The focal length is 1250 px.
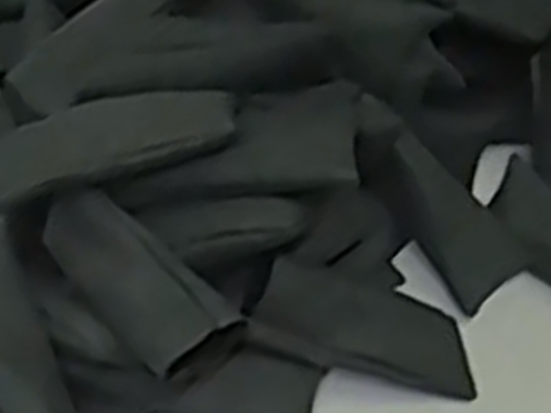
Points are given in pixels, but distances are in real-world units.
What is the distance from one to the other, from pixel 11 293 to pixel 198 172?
8.7 cm

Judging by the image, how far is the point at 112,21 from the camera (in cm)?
54.8

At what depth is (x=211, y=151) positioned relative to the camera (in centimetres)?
49.2

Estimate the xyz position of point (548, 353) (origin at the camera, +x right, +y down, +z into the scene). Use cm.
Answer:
(11.6, 6.3, 54.3)

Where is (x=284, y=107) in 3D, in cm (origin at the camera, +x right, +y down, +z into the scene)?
(0.3, -4.1, 52.2)

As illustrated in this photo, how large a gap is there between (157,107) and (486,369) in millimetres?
178

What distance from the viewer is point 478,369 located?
0.535 metres

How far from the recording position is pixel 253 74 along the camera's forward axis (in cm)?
49.0

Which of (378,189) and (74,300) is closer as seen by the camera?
(74,300)

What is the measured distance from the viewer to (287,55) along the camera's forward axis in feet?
1.624

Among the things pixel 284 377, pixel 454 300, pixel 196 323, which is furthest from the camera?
pixel 454 300

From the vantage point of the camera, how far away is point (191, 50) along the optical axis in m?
0.503

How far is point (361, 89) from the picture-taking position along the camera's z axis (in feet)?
1.791

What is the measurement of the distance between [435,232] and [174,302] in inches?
5.94

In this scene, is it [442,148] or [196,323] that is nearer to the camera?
[196,323]

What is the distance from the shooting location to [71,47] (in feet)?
1.800

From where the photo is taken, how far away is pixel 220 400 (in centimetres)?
49.6

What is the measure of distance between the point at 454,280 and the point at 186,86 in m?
0.155

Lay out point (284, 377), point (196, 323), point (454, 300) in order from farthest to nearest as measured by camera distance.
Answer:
point (454, 300)
point (284, 377)
point (196, 323)

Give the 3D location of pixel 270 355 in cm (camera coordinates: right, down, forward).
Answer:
(-0.2, 6.0, 50.3)

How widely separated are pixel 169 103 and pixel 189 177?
0.100ft

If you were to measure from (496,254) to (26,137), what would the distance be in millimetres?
214

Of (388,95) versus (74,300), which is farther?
(388,95)
